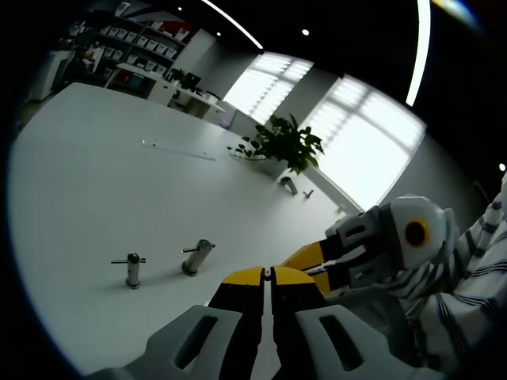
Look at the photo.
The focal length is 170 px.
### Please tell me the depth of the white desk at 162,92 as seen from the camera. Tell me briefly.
Estimated at 192.2 cm.

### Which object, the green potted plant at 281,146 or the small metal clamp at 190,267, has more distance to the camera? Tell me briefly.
the green potted plant

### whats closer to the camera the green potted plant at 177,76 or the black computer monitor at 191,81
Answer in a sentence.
Pretty sure it's the green potted plant.

